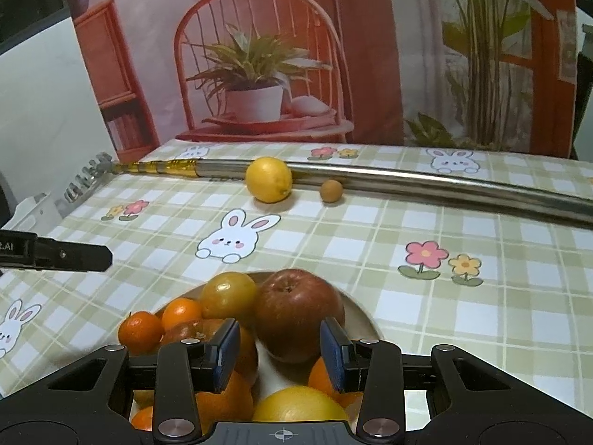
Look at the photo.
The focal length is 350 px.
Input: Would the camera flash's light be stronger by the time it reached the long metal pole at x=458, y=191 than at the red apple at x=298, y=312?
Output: no
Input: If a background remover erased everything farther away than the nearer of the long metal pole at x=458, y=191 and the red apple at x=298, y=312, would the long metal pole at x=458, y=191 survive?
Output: no
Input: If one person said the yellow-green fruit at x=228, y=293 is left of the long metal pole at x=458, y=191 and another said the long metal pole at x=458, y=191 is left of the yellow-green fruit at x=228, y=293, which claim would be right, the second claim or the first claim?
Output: the first claim
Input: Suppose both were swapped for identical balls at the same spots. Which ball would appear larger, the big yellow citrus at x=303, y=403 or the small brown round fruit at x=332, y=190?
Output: the big yellow citrus
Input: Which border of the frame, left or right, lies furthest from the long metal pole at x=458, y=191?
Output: left
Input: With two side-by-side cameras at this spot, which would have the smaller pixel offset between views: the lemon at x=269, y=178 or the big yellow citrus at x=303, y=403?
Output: the lemon
